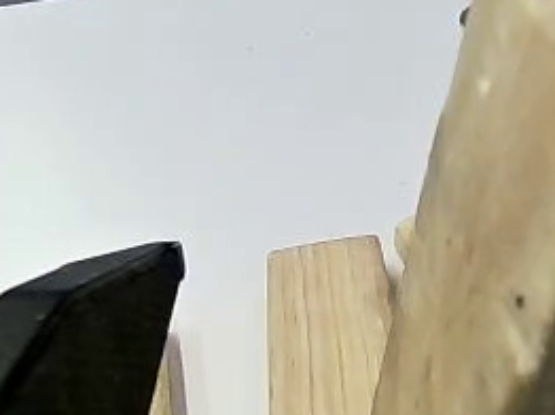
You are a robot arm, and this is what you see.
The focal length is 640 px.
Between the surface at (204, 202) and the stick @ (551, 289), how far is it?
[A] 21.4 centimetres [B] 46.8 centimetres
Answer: A
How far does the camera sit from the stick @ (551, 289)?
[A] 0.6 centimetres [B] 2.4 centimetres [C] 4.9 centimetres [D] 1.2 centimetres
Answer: C
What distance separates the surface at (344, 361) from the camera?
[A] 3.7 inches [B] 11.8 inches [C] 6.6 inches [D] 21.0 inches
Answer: C
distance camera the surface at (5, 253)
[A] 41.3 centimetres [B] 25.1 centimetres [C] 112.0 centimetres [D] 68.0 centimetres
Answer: B
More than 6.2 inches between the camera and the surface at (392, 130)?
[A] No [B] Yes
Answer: B
